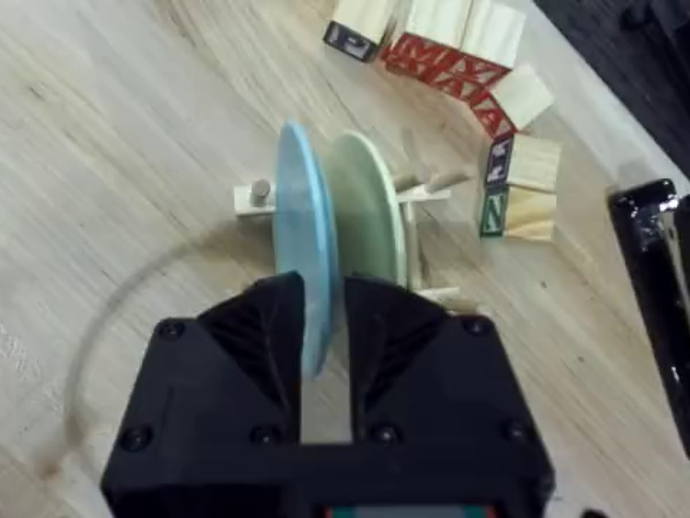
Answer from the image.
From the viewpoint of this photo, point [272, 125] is 305 mm away.
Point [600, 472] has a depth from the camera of 346 mm.
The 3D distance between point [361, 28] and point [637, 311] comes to 250 mm.
